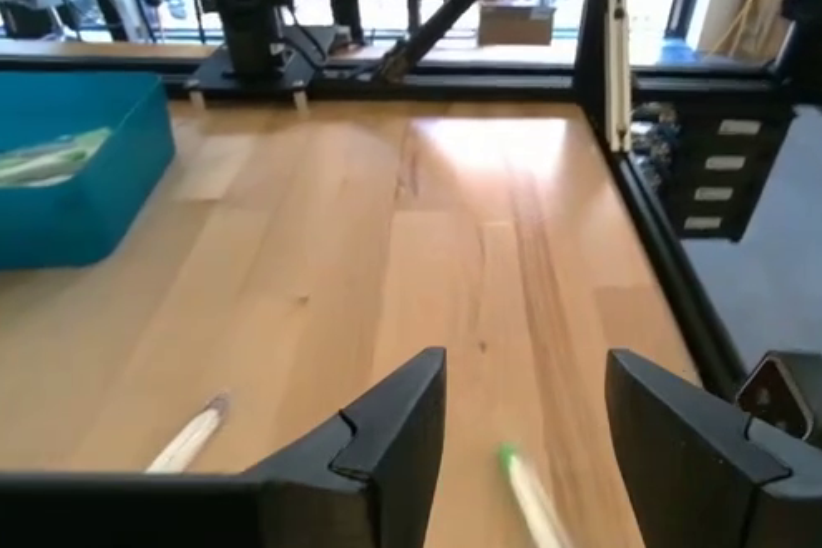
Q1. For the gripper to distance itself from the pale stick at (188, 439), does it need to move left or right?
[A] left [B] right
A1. [B]

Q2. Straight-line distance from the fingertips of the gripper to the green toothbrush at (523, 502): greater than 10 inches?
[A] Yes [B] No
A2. [B]

